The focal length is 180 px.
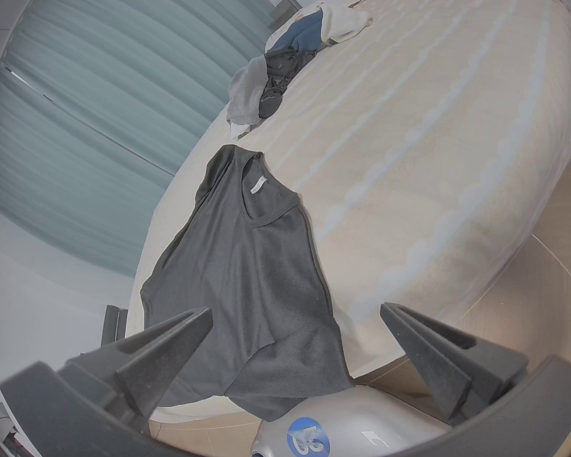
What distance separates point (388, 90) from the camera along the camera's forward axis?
0.176m

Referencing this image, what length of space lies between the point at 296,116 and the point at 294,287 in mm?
290

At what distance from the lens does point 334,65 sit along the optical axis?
0.968 ft

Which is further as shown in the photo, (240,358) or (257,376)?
(240,358)

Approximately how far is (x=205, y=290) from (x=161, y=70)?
164.2 centimetres

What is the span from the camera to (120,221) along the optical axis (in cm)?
159.7

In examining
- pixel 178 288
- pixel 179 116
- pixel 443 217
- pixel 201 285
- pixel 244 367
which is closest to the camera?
pixel 443 217

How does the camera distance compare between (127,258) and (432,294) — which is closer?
(432,294)

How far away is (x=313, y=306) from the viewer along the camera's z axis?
0.149 m

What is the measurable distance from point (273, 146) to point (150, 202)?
184.5cm

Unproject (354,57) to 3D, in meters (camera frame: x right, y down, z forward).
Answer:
(0.132, -0.330, 0.260)

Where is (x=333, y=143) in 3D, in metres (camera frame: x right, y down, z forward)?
(0.059, -0.104, 0.210)

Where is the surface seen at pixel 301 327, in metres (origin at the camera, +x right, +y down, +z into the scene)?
(0.013, 0.085, 0.149)

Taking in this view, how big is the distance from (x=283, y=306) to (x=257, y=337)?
0.048 m

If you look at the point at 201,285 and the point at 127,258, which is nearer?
the point at 201,285

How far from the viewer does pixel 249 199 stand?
0.288 metres

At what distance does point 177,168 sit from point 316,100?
1.623m

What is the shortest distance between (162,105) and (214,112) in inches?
16.96

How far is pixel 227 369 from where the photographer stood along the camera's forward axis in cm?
19.0

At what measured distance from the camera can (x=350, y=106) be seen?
21.4cm

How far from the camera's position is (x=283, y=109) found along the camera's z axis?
0.356 meters

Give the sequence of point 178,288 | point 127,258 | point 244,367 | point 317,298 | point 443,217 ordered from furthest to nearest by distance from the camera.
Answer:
point 127,258
point 178,288
point 244,367
point 317,298
point 443,217

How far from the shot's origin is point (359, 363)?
126mm
